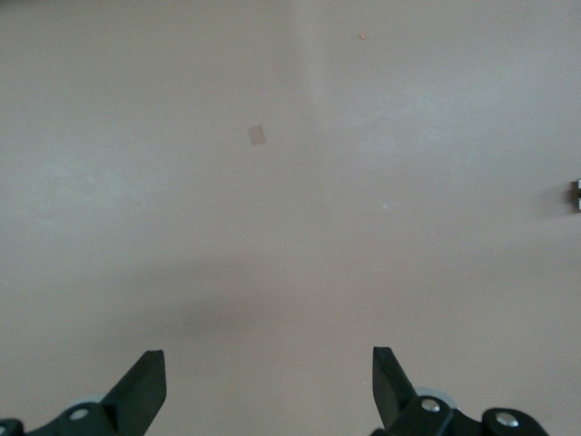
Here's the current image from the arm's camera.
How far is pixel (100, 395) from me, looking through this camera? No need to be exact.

~645 mm.

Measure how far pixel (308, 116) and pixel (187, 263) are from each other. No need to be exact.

~326 mm.

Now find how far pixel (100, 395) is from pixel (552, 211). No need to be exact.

~864 mm.

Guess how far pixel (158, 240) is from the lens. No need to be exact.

~611 mm.

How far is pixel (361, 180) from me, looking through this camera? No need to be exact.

~590 mm.

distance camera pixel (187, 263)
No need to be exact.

~614 mm.

